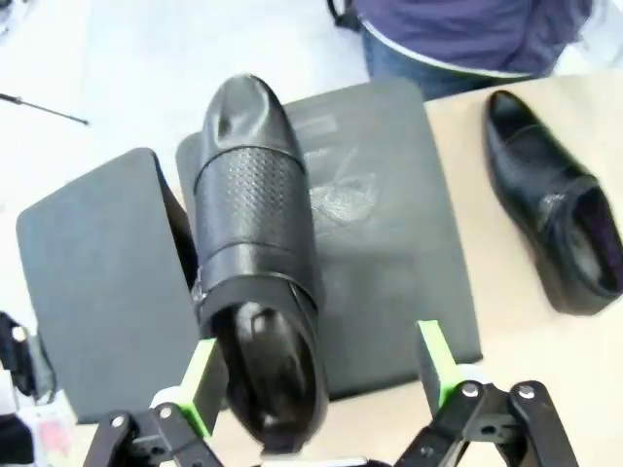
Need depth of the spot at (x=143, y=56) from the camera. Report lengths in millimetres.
Close to 1730 millimetres.

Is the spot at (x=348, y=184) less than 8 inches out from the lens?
no

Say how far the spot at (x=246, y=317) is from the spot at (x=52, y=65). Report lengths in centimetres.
Best guess: 293.7 centimetres.

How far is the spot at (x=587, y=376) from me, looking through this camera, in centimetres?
29.5 centimetres or so.

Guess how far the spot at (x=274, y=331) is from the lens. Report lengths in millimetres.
It's about 184 millimetres away.

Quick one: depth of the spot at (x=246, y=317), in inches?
Around 7.2 inches.

